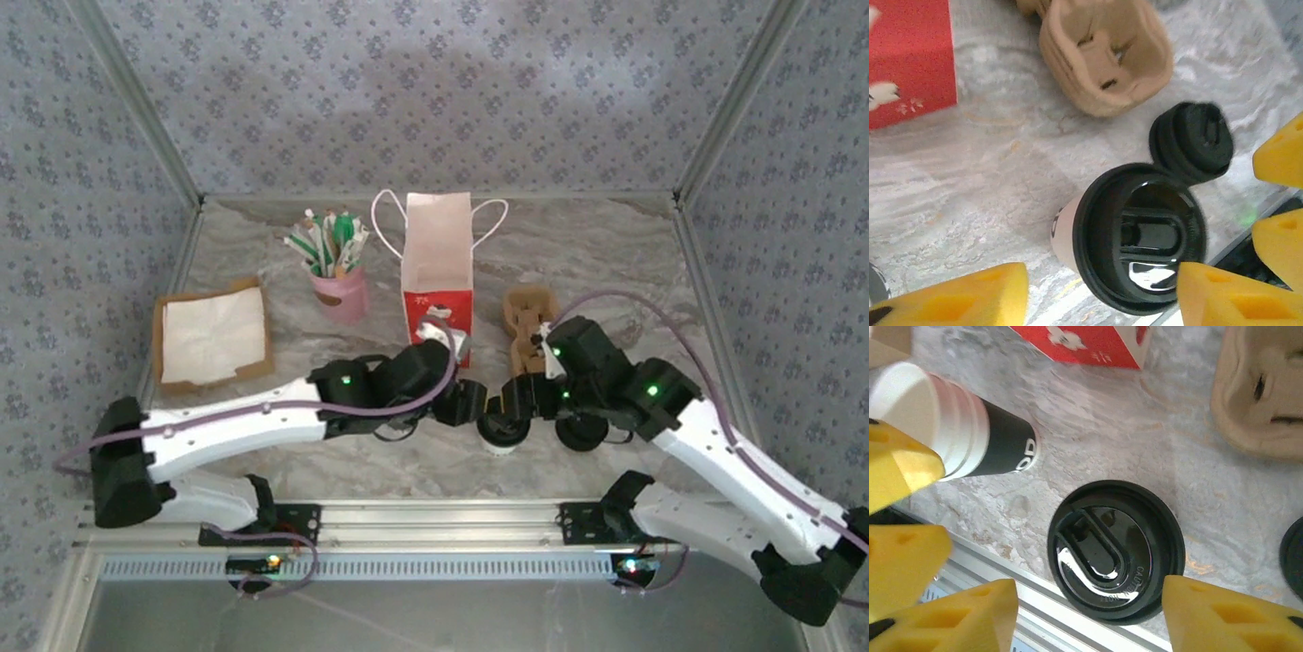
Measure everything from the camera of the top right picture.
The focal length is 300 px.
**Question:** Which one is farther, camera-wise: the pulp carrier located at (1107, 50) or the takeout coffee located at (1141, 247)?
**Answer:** The pulp carrier.

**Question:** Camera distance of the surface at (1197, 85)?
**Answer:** 14.7 inches.

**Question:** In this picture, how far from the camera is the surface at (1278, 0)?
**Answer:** 20.2 inches.

